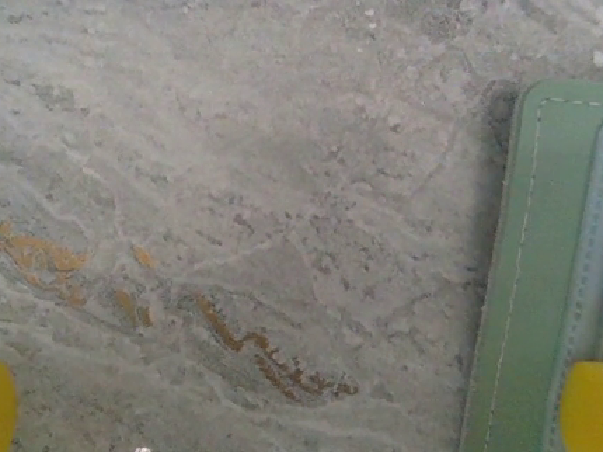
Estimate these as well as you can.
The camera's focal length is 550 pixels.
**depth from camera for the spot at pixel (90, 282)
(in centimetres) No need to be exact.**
Approximately 10cm

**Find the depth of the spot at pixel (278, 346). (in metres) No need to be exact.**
Approximately 0.10m

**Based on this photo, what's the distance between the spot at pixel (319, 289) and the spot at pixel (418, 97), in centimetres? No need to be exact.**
Approximately 4cm

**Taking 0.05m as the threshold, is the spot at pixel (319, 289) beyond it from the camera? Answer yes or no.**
Yes

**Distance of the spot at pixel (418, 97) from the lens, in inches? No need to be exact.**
Approximately 4in

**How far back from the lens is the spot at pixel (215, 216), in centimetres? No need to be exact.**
Approximately 10cm

